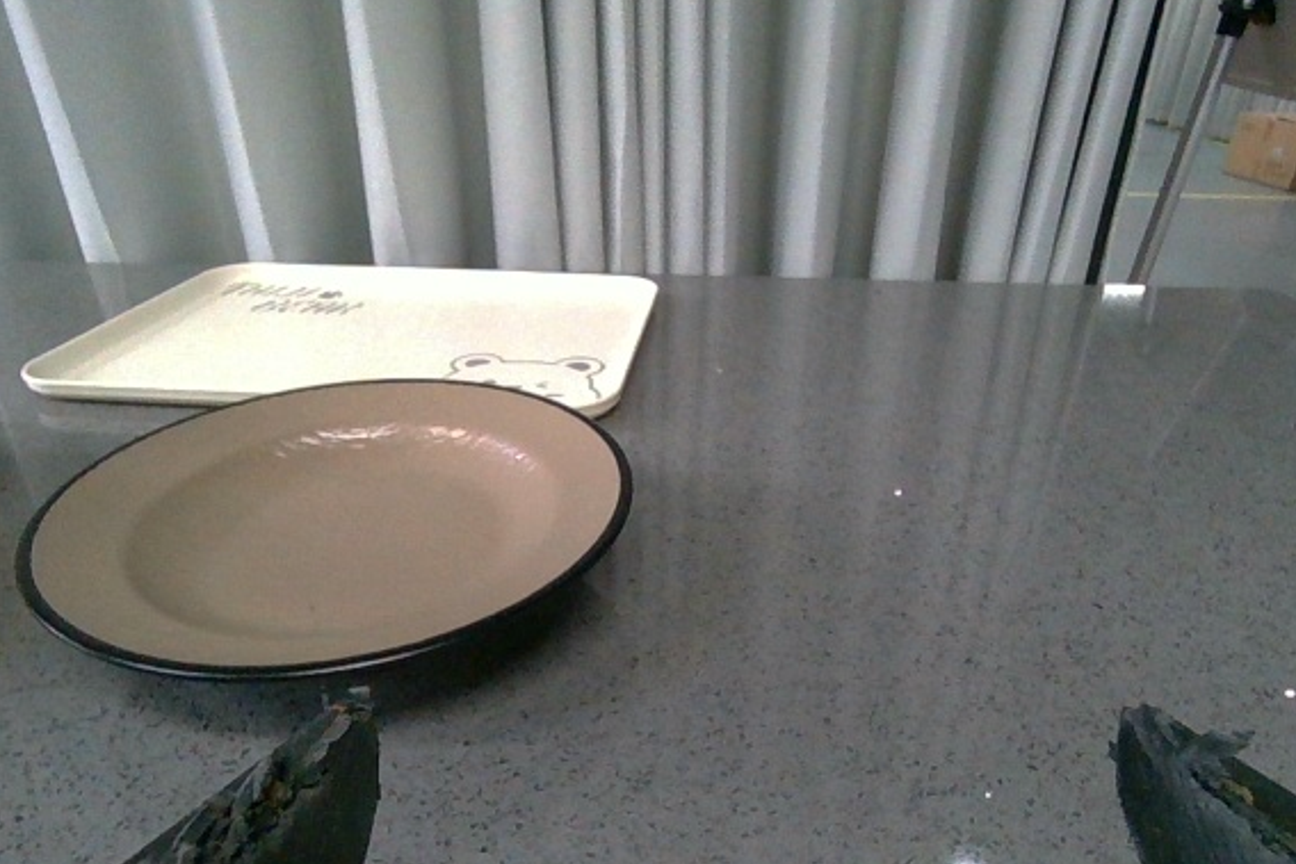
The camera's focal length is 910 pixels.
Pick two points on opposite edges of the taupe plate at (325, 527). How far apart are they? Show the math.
Actual size ≈ 21.7 cm
Opposite edges: (18, 581), (628, 480)
Apparent size = √((628 - 18)² + (581 - 480)²) = 618 px
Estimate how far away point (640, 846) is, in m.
0.27
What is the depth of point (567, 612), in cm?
36.9
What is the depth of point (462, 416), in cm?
44.2
